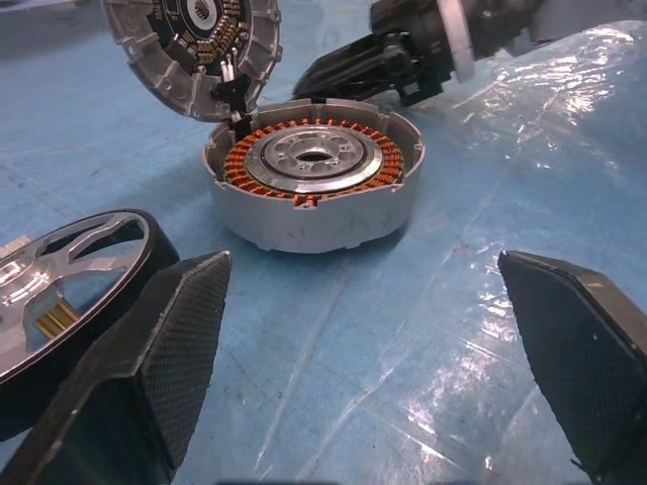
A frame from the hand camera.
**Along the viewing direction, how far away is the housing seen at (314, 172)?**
0.163 meters

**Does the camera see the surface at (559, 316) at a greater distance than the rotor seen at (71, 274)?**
No

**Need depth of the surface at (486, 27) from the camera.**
0.225 meters

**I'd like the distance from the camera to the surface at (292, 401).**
0.117 meters

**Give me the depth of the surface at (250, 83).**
0.188 meters

